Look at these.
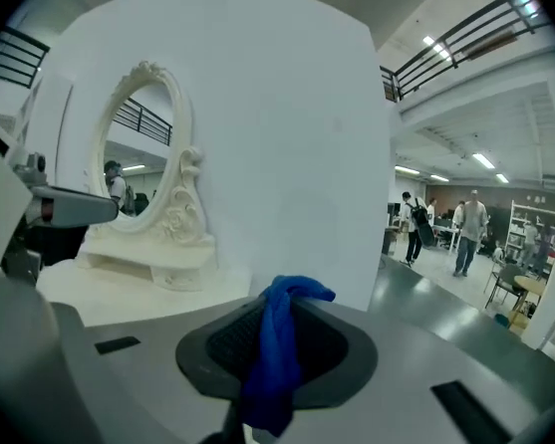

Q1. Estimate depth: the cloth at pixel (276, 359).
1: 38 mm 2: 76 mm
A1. 2

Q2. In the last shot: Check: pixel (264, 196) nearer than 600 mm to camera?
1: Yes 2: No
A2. 1

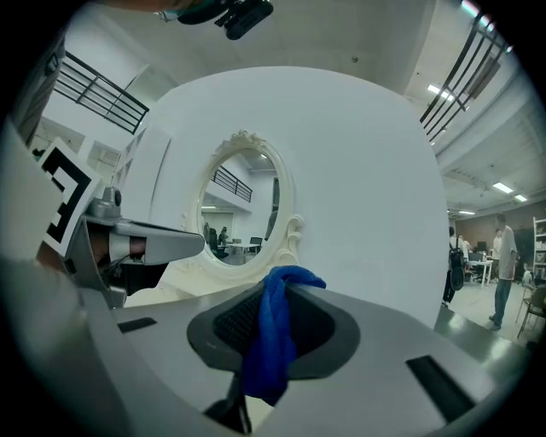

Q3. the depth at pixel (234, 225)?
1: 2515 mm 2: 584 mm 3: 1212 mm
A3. 2

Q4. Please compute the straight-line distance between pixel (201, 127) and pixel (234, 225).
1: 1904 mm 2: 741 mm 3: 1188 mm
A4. 2

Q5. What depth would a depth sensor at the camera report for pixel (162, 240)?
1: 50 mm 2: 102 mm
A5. 2

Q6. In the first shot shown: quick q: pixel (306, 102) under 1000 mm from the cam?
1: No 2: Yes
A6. 2

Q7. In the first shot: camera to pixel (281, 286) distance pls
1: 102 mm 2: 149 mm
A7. 1

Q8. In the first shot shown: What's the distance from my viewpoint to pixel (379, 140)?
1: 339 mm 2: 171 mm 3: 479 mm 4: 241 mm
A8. 3

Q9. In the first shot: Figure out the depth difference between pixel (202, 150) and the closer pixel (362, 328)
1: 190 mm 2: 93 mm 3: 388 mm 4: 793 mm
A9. 3

